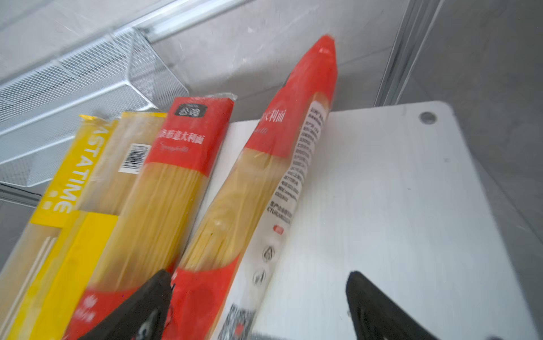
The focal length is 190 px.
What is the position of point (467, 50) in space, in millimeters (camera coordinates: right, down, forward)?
(303, -163, 277)

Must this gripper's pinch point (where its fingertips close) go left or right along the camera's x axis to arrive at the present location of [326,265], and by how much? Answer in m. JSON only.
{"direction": "right", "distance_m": 0.054}

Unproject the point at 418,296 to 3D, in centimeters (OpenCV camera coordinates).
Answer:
(10.8, 8.0, 12.9)

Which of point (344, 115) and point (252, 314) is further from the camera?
point (344, 115)

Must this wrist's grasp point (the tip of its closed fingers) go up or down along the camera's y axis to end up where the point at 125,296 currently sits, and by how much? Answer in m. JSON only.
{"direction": "down", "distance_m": 0.039}

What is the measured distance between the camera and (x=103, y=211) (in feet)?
0.665

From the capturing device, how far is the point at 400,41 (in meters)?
0.365

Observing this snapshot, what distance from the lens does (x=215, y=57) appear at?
0.361 meters

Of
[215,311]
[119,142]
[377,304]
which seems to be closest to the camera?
[377,304]

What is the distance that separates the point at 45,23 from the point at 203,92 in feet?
0.804

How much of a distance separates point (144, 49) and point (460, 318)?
43.6cm

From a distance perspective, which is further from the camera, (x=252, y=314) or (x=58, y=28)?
(x=58, y=28)

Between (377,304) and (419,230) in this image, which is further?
(419,230)

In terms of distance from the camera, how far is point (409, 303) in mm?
129

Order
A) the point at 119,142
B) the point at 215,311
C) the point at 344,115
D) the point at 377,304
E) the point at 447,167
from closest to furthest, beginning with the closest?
the point at 377,304, the point at 215,311, the point at 447,167, the point at 344,115, the point at 119,142

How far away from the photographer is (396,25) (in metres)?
0.351

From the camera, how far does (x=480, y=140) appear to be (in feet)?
0.955

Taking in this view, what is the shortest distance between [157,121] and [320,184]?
0.223 m

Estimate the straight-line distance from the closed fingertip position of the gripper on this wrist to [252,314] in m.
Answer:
0.055

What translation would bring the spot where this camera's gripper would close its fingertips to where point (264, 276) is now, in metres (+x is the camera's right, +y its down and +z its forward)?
(0.004, 0.019, 0.038)

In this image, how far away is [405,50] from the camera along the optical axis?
369 mm

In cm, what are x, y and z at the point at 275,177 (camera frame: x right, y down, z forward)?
(1.2, 0.5, 14.8)

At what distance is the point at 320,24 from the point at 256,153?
301 millimetres

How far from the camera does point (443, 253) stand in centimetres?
13.5

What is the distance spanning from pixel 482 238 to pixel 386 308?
0.419 feet

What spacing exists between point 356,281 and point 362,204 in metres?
0.090
